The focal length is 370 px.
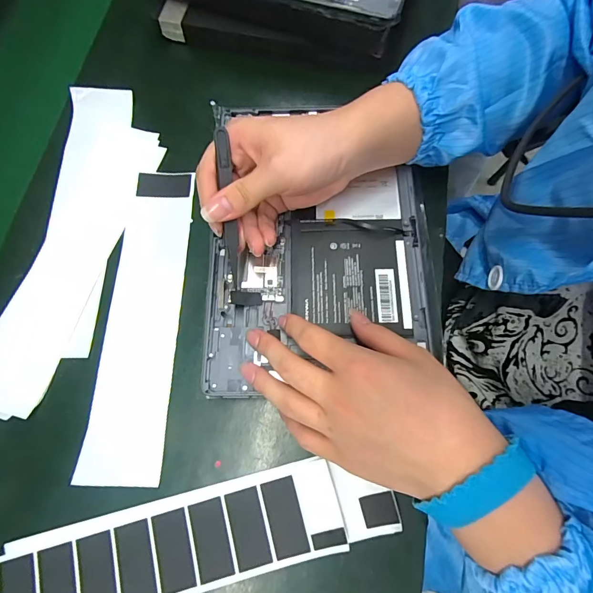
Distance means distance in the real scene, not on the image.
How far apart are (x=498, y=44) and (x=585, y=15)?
0.170 ft

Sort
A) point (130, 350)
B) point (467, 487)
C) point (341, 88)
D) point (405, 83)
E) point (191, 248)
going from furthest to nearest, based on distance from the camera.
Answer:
point (341, 88)
point (191, 248)
point (130, 350)
point (405, 83)
point (467, 487)

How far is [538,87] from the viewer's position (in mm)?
279

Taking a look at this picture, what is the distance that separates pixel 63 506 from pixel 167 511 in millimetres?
77

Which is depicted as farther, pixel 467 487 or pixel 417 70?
pixel 417 70

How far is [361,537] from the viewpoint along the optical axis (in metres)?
0.259

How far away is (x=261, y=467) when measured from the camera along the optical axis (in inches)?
10.90

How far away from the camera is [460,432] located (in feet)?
0.659

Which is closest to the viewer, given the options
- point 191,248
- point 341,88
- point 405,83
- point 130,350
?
point 405,83

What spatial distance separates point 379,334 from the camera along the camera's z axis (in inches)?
10.05

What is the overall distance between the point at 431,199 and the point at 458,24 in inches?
5.10

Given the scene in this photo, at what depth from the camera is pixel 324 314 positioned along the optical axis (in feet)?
0.933

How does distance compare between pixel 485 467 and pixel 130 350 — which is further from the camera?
pixel 130 350

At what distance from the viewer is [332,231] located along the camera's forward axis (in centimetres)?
30.6

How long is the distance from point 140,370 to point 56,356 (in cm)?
7.2

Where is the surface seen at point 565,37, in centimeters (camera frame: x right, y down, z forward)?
(18.9, -18.1, 26.3)

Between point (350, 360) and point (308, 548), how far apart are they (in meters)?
0.143

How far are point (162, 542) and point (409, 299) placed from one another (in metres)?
0.250

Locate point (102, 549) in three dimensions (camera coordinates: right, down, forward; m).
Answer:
(-0.135, 0.177, 0.261)

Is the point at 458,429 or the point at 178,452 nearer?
the point at 458,429

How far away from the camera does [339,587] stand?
0.254 m

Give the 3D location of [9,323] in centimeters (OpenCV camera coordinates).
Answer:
(-24.0, 2.2, 31.3)

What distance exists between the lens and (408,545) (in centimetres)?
25.4
